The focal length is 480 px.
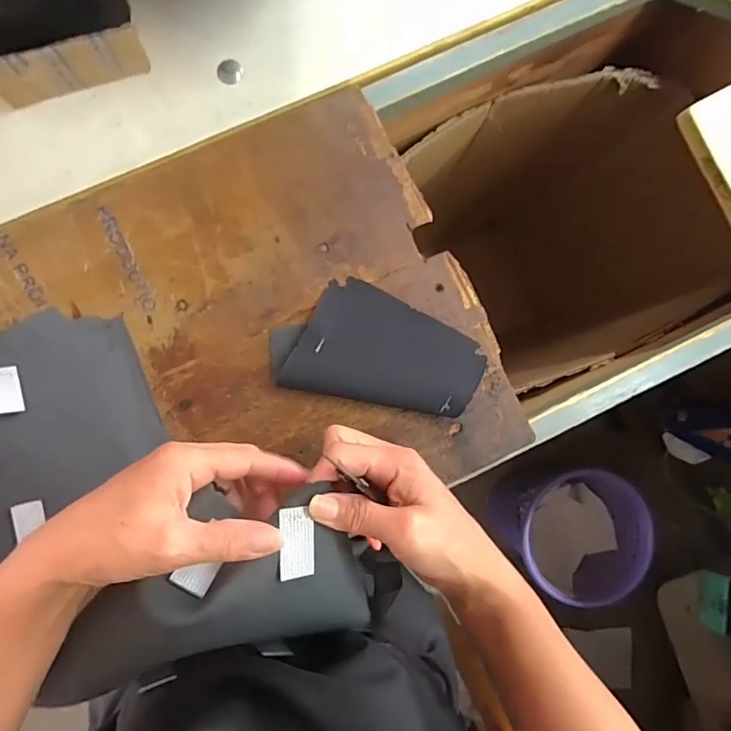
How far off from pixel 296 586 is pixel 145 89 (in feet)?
1.535

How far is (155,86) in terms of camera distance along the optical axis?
1.498ft

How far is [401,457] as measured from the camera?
26.3 centimetres

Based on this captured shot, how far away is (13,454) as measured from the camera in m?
0.344

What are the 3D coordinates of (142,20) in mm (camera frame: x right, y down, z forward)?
(-212, -328, 454)

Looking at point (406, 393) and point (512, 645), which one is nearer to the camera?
point (512, 645)

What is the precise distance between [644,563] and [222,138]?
44.38 inches

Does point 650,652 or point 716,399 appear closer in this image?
point 716,399

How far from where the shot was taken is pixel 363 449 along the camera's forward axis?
0.261 m

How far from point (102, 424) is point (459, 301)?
0.353m

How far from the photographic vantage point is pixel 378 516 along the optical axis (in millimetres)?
247

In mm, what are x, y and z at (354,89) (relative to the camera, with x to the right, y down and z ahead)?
(-12, -274, 486)

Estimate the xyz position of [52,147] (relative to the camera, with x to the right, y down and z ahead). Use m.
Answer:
(-0.296, -0.206, 0.442)

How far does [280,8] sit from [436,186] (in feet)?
2.190

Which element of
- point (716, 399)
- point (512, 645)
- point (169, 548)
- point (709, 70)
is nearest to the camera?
point (169, 548)

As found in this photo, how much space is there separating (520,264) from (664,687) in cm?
109.5

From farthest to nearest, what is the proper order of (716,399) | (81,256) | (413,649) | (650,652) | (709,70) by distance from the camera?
(650,652)
(716,399)
(709,70)
(81,256)
(413,649)

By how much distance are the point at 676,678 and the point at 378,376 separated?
1.255 metres

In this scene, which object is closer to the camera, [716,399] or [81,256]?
[81,256]

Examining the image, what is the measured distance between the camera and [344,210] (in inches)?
18.75

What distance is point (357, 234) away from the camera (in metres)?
0.476

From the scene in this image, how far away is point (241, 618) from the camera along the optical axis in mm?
228

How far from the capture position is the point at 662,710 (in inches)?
47.73
